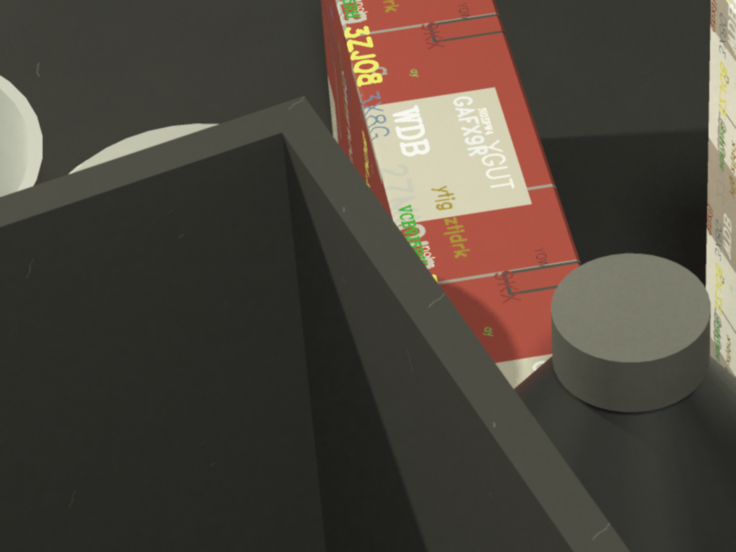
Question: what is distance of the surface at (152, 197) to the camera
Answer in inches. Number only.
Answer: 19.0

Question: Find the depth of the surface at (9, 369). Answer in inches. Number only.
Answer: 19.4

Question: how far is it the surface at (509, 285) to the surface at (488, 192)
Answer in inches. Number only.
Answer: 1.2

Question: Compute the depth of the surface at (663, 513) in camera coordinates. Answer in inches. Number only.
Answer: 22.7

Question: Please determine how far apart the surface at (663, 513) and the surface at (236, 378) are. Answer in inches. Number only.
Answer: 4.0

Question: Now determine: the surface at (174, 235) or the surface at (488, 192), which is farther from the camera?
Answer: surface at (488, 192)

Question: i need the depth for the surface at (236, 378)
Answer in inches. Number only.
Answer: 20.3

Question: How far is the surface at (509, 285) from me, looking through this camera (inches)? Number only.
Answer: 25.9

